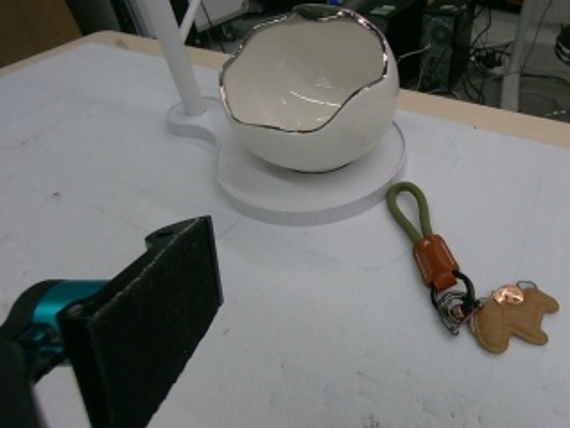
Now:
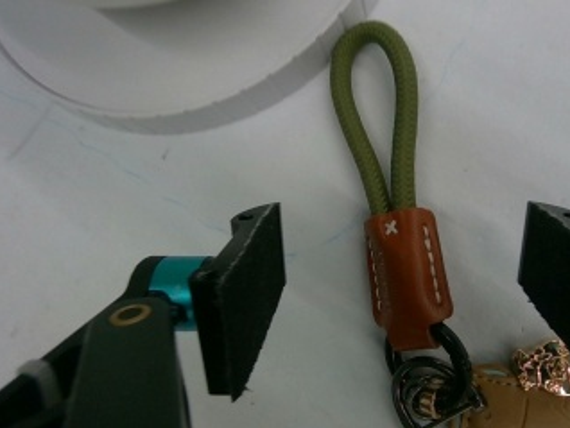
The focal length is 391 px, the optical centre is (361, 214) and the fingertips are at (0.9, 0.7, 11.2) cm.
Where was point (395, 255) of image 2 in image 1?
[430, 251]
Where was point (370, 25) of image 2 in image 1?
[404, 183]
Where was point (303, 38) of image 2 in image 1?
[371, 188]
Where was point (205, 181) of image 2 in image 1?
[326, 243]
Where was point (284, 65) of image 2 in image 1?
[367, 194]
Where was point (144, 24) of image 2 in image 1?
[297, 180]
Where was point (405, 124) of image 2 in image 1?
[425, 213]
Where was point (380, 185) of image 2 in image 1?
[417, 234]
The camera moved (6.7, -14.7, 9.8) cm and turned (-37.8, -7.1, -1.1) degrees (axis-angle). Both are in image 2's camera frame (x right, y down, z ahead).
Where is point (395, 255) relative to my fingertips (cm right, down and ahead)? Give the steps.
Match in image 1: (430, 251)
Lens distortion: small
Corrected for the turn = (430, 251) rotated by (37.8, 7.1, 1.1) degrees = (503, -36)
Disparity in y = -36 - 255 = -291 px
Pixels from centre = -36 - 214 = -250 px
Depth = (focal length × move down - pixels from centre × move ahead) / disparity = (391 × (-14.7) - (-250) × 9.8) / (-291) = (-5747.7 - (-2450)) / (-291) = -3297.7 / (-291) = 11.3 cm
Right of the camera = (x - centre x) × depth / focal length = (395 - 361) × 11.3 / 391 = 1.0 cm
Down from the camera = (y - centre y) × depth / focal length = (255 - 214) × 11.3 / 391 = 1.2 cm
From the fingertips = (right, down, depth) - fingertips = (1.0, 1.2, 11.3) - (0.9, 0.7, 11.2) = (0.1, 0.5, 0.1) cm
Would closing now pinch that exact spot? yes
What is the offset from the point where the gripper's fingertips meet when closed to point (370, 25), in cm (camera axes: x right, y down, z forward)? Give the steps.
Match in image 1: (404, 183)
Lens distortion: small
Corrected for the turn = (404, 183) rotated by (37.8, 7.1, 1.1) degrees = (485, -147)
Disparity in y = -147 - 25 = -172 px
Pixels from centre = -147 - 214 = -361 px
Depth = (focal length × move down - pixels from centre × move ahead) / disparity = (391 × (-14.7) - (-361) × 9.8) / (-172) = (-5747.7 - (-3537.8)) / (-172) = -2209.9 / (-172) = 12.8 cm
Right of the camera = (x - centre x) × depth / focal length = (370 - 361) × 12.8 / 391 = 0.3 cm
Down from the camera = (y - centre y) × depth / focal length = (25 - 214) × 12.8 / 391 = -6.2 cm
From the fingertips = (right, down, depth) - fingertips = (0.3, -6.2, 12.8) - (0.9, 0.7, 11.2) = (-0.6, -6.9, 1.6) cm
Would closing now pinch that exact spot? no
